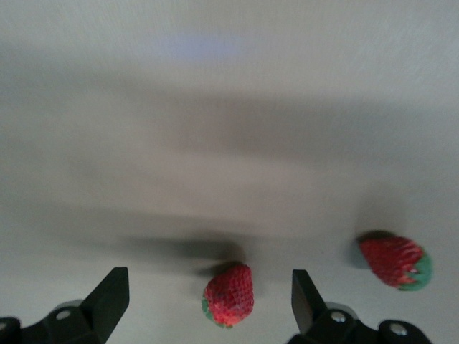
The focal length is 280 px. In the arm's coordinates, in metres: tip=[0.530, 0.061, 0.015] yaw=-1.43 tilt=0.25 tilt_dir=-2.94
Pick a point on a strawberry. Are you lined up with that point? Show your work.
Strawberry: pixel (228, 293)
Where the gripper would land: (214, 254)
Gap right in the image ≈ 0.009 m
Gap up in the image ≈ -0.011 m
Image right, in the arm's axes = (cos(yaw), sin(yaw)) = (cos(-1.43), sin(-1.43)) = (0.140, -0.990)
Image up, in the arm's axes = (-sin(yaw), cos(yaw)) = (0.990, 0.140)
Move = gap right × image right + gap up × image up = 0.009 × (0.140, -0.990) + (-0.011) × (0.990, 0.140) = (-0.010, -0.010) m
Goal = tip + move = (0.530, 0.061) + (-0.010, -0.010) = (0.520, 0.051) m
Distance to move = √((-0.010)² + (-0.010)²) = 0.014 m
Lined up (within 0.02 m)? 0.014 < 0.02, so yes
